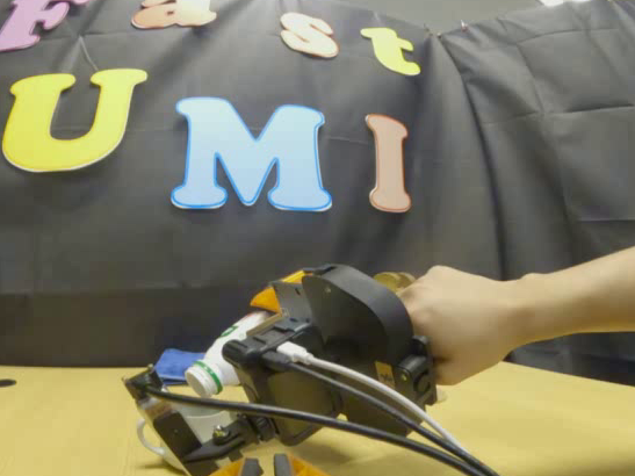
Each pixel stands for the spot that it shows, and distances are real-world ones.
direct distance the point at (516, 369)–the point at (65, 65) ... 143.6 cm
range the point at (323, 76) to the point at (108, 268) ... 84.4 cm
farther from lens, the point at (264, 98) or the point at (516, 369) ... the point at (264, 98)
Distance (the point at (100, 419), the point at (173, 86)) ... 86.5 cm
the point at (173, 86) z-depth ... 83.4 cm
the point at (65, 65)-the point at (100, 419) closer to camera ... the point at (100, 419)
the point at (323, 76)/the point at (108, 268) closer to camera ... the point at (108, 268)
